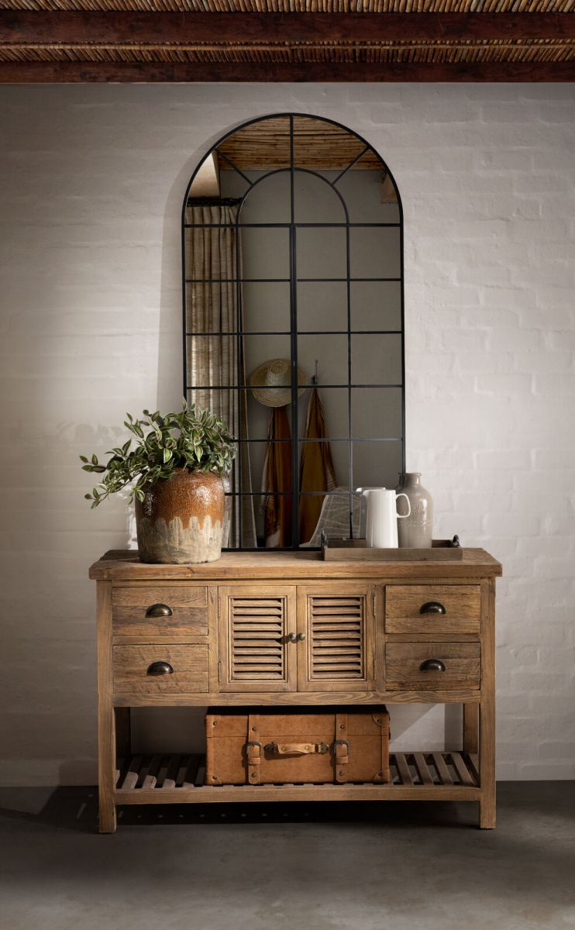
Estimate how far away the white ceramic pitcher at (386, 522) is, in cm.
319.7
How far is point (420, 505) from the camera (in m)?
3.232
